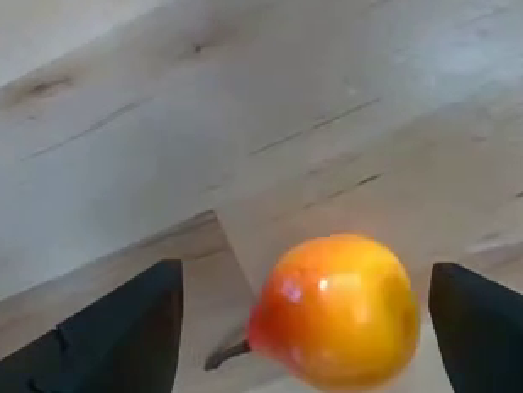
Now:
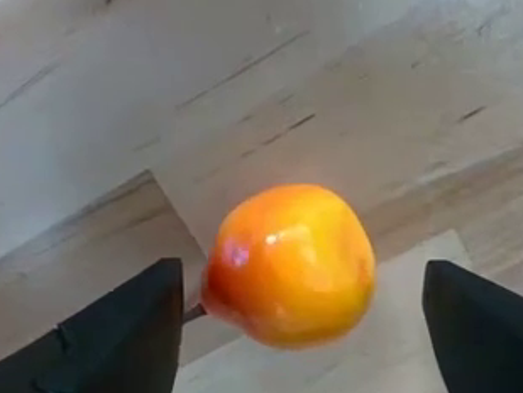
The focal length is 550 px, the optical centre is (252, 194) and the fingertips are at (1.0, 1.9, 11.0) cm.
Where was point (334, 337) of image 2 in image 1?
[371, 387]
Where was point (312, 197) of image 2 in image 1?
[365, 247]
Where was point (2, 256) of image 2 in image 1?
[59, 275]
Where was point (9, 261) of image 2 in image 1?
[65, 281]
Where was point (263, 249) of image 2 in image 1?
[312, 292]
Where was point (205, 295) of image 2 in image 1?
[252, 332]
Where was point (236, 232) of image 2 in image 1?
[287, 273]
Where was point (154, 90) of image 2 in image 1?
[228, 137]
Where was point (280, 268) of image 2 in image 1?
[326, 312]
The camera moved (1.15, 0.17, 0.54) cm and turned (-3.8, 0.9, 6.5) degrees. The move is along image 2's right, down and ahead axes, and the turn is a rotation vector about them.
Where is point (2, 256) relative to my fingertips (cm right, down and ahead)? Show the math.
Match in image 1: (59, 275)
Lens distortion: small
With the camera's turn undone = (59, 275) rotated by (3.8, -0.9, -6.5) degrees = (59, 260)
Parallax in x = 59 − 2 = 57 px
Pixels from centre = 59 − 252 = -193 px
Depth = (focal length × move right − pixels from centre × move ahead) / parallax = (550 × 1.15 − (-193) × 0.54) / 57 = (632.5 − (-104.22)) / 57 = 736.72 / 57 = 12.9 cm
Right of the camera = (x − centre x) × depth / focal length = (2 − 252) × 12.9 / 550 = -5.9 cm
Down from the camera = (y − centre y) × depth / focal length = (256 − 194) × 12.9 / 550 = 1.5 cm
From the fingertips = (right, down, depth) − fingertips = (-5.9, 1.5, 12.9) − (1.0, 1.9, 11.0) = (-6.9, -0.4, 1.9) cm
Between the fingers? no
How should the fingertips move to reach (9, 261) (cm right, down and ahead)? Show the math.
Match in image 1: (65, 281)
Lens distortion: small
With the camera's turn undone = (65, 281) rotated by (3.8, -0.9, -6.5) degrees = (66, 265)
Parallax in x = 66 − 9 = 57 px
Pixels from centre = 66 − 252 = -186 px
Depth = (focal length × move right − pixels from centre × move ahead) / parallax = (550 × 1.15 − (-186) × 0.54) / 57 = (632.5 − (-100.44)) / 57 = 732.94 / 57 = 12.9 cm
Right of the camera = (x − centre x) × depth / focal length = (9 − 252) × 12.9 / 550 = -5.7 cm
Down from the camera = (y − centre y) × depth / focal length = (261 − 194) × 12.9 / 550 = 1.6 cm
From the fingertips = (right, down, depth) − fingertips = (-5.7, 1.6, 12.9) − (1.0, 1.9, 11.0) = (-6.7, -0.3, 1.9) cm
Between the fingers? no
